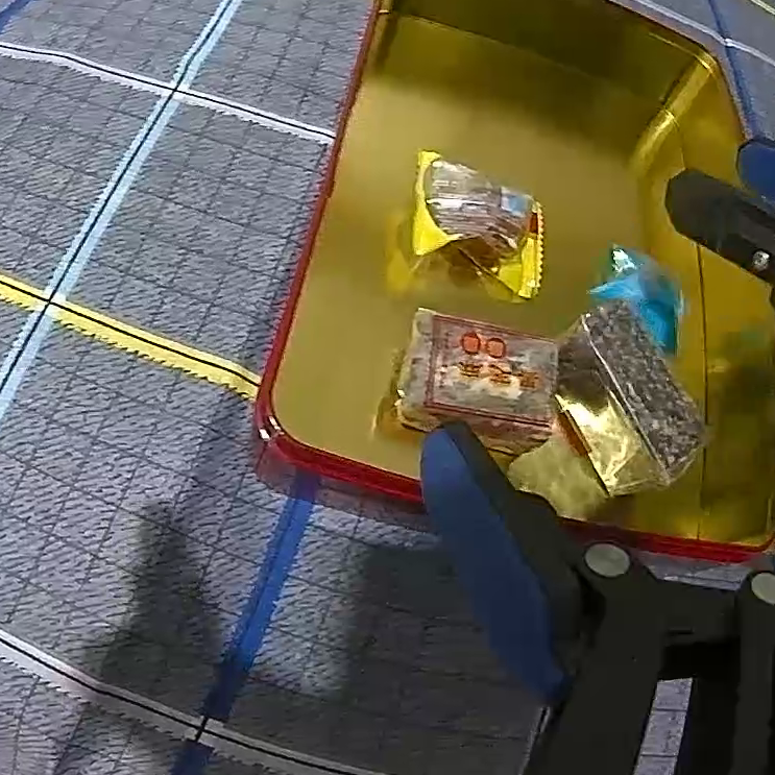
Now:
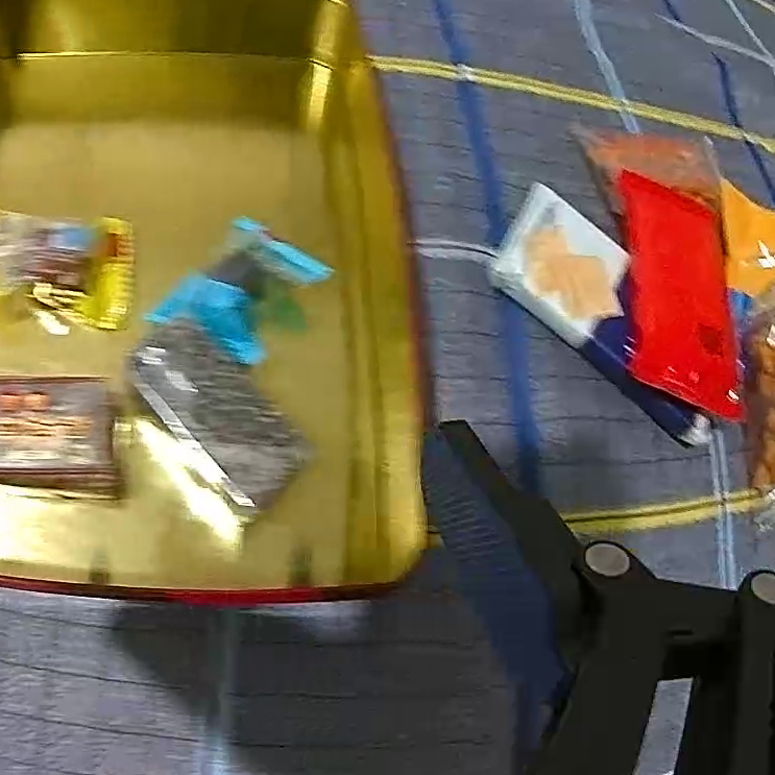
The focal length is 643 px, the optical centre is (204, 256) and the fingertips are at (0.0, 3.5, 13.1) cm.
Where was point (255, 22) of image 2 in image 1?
[631, 58]
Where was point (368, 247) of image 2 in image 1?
[703, 281]
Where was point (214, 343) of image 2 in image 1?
[646, 329]
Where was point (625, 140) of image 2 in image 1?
out of view
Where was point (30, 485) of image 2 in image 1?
[475, 428]
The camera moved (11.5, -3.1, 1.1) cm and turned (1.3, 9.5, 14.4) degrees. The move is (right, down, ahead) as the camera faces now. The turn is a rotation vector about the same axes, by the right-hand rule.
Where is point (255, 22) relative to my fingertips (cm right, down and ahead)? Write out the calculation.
In image 1: (631, 58)
Lens distortion: too large to triangulate
Estimated depth ≈ 27.8 cm
Right of the camera ≈ 2.3 cm
Down from the camera ≈ -10.7 cm
Offset = (right, down, depth) - fingertips = (2.3, -10.7, 27.8) - (0.0, 3.5, 13.1) = (2.3, -14.2, 14.7) cm
If I closed now, would that point be between the fingertips? no
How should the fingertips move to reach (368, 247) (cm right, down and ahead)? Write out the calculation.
In image 1: (703, 281)
Lens distortion: too large to triangulate
Estimated depth ≈ 23.1 cm
Right of the camera = (x - centre x) × depth / focal length = (368 - 204) × 23.1 / 643 = 5.9 cm
Down from the camera = (y - centre y) × depth / focal length = (247 - 256) × 23.1 / 643 = -0.3 cm
Offset = (right, down, depth) - fingertips = (5.9, -0.3, 23.1) - (0.0, 3.5, 13.1) = (5.9, -3.8, 10.0) cm
If I closed now, would that point be between the fingertips? no
